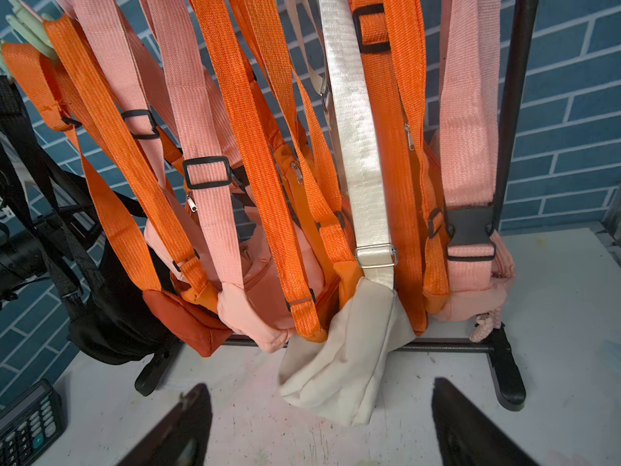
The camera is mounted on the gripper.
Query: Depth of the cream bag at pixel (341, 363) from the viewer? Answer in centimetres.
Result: 27.6 centimetres
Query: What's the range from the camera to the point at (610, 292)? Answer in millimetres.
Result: 368 millimetres
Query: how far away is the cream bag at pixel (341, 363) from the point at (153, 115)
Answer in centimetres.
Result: 34.1 centimetres
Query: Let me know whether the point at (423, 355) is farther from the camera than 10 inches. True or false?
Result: true
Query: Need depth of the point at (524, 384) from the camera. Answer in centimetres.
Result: 32.5 centimetres
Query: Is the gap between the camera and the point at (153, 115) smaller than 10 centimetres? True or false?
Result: false
